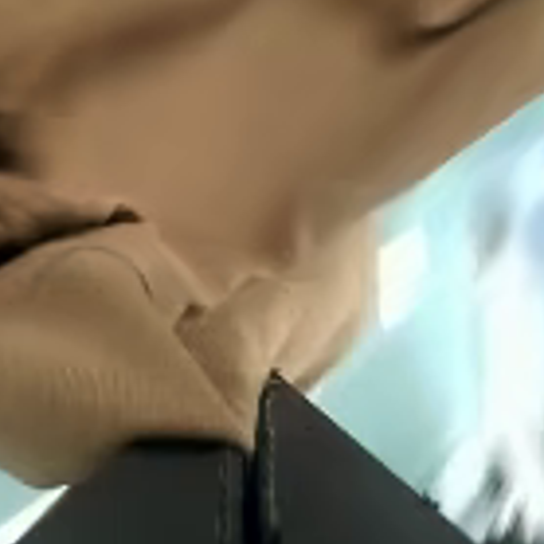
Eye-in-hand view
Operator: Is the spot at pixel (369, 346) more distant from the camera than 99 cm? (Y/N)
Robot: N.
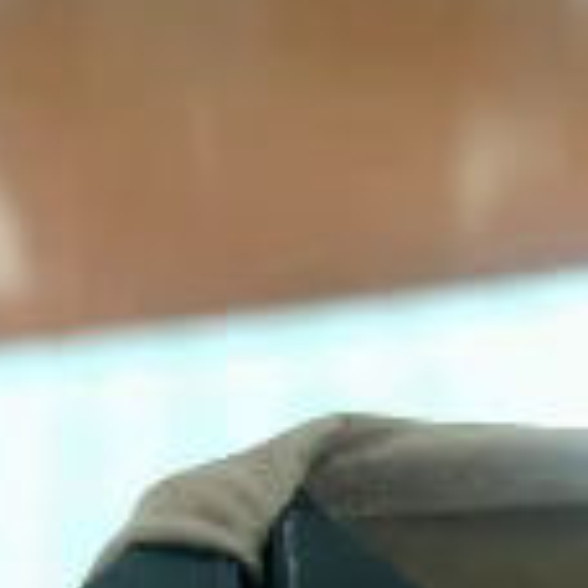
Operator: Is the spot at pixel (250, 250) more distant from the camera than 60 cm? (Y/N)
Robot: Y.
